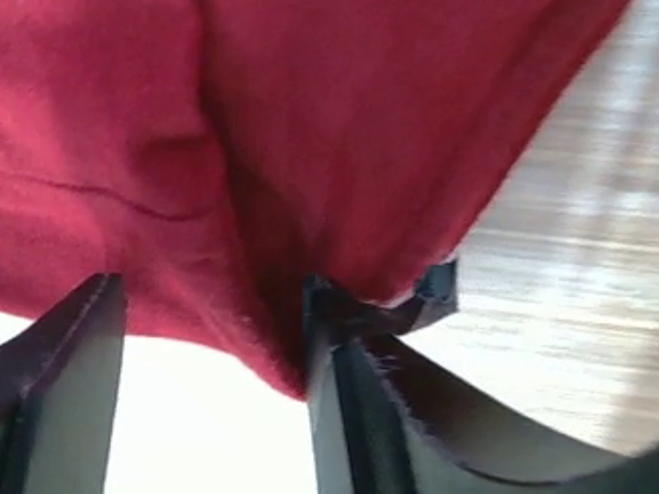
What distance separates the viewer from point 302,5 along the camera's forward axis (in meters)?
0.111

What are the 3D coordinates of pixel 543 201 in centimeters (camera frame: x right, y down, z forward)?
(3.5, -0.8, 13.7)

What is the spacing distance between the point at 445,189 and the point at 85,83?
0.061m

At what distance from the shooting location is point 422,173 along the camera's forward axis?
0.132m

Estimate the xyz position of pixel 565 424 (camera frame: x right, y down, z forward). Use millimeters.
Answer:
(52, 39, 186)

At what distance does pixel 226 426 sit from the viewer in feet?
0.689

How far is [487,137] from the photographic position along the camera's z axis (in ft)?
0.410

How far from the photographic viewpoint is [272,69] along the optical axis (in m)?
0.120

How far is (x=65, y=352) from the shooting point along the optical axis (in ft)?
0.325

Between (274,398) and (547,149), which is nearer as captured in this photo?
(547,149)

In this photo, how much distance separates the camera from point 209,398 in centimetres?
20.0

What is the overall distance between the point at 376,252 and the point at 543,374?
0.053 metres

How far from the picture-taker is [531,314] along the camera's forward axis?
159 millimetres

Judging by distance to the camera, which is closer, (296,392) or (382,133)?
(382,133)

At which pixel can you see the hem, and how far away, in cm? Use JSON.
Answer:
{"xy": [262, 302], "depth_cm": 15.1}

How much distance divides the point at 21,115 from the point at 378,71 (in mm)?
59

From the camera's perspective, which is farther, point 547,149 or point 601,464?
point 547,149
